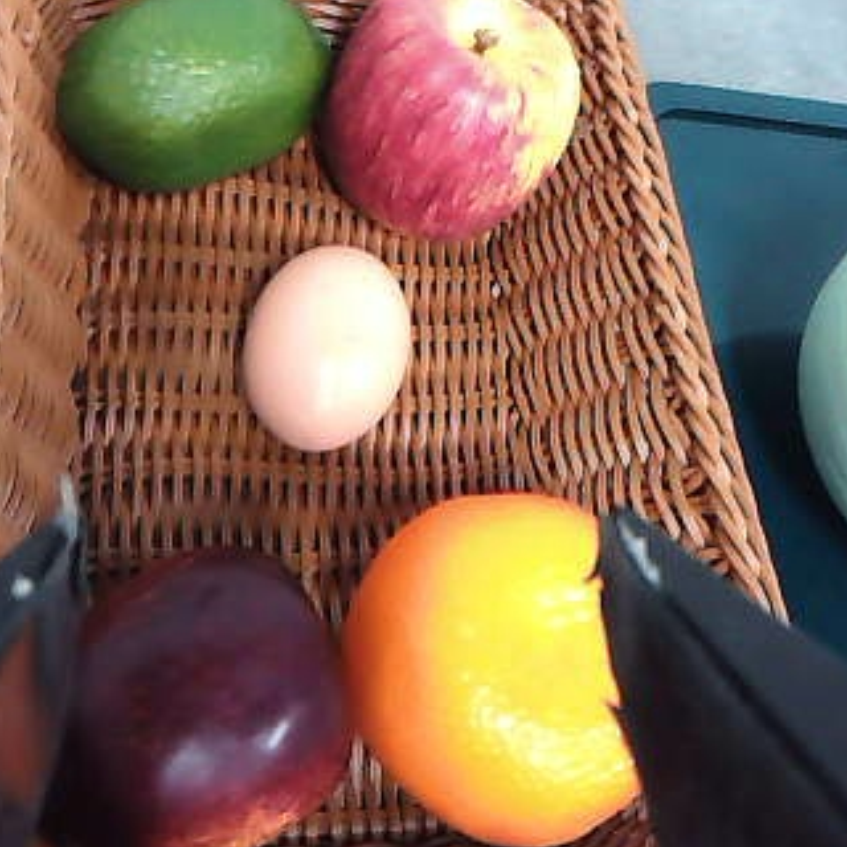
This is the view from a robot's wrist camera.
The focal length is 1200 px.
### If you stood facing the lens, would the egg @ column 329, row 334 be on your right compared to the orange @ column 475, row 652?
yes

### Horizontally in the camera view, the space between the apple @ column 453, row 101 and the green fruit @ column 181, row 91 lies on which side of the green fruit @ column 181, row 91, right or left?
right

### Which way, left or right in the camera view, would the green fruit @ column 181, row 91 need to slide to close the horizontal gap with the orange @ column 475, row 652?
right

### If y grows downward from the top of the photo, does the egg @ column 329, row 334 have a bigger y than the green fruit @ column 181, row 91?
yes

